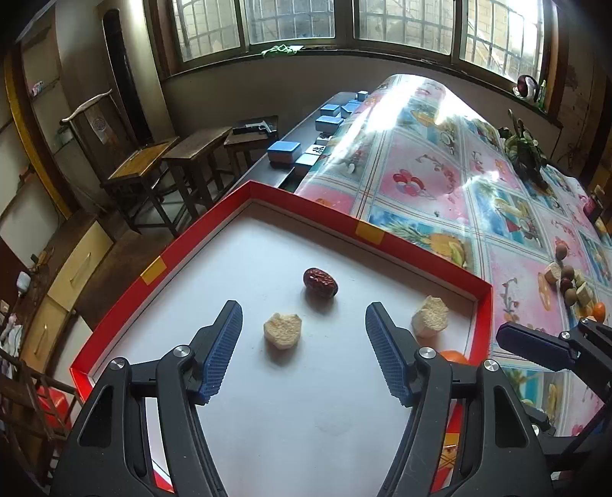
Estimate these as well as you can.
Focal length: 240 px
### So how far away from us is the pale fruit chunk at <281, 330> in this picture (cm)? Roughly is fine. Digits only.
15

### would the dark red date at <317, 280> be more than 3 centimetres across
no

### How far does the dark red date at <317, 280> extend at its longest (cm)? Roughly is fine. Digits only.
3

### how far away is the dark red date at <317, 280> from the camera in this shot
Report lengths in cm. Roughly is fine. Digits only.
17

